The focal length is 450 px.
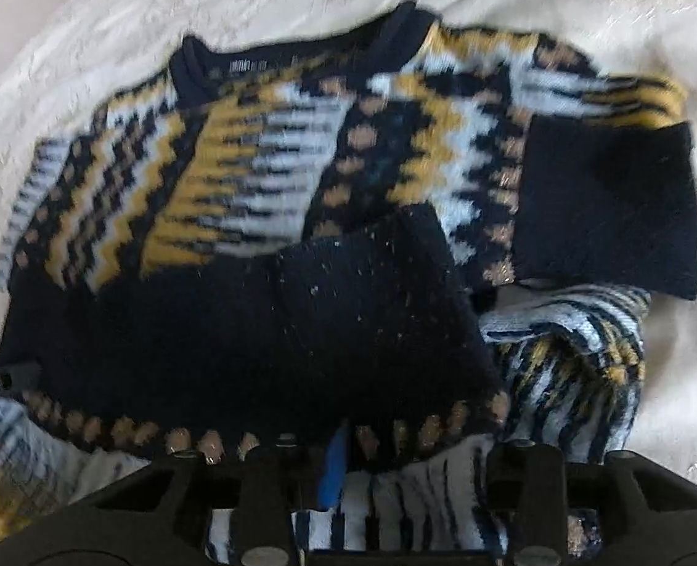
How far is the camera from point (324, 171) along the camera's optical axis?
18.8 cm

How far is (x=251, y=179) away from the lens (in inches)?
7.97

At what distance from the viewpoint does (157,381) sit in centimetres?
18.1

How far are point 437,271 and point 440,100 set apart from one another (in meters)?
0.089

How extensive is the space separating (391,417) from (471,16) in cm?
21.1

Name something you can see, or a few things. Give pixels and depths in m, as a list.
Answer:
- loose patterned sleeve (576, 371): 0.123 m

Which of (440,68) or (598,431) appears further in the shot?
(440,68)

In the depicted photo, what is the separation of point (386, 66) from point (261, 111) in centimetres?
6.6

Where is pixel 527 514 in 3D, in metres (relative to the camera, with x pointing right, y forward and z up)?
(0.027, 0.062, -0.036)

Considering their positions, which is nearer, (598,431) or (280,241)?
(598,431)

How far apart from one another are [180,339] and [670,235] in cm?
18.7

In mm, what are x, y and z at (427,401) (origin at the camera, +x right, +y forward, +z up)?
(24, 137, -37)

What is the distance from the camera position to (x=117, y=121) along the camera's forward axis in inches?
11.56

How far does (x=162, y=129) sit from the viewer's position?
24.8cm

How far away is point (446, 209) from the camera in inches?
6.27

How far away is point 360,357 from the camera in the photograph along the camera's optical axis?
0.489 feet

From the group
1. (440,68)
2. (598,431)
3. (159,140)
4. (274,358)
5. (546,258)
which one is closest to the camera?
(598,431)

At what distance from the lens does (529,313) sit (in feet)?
0.432
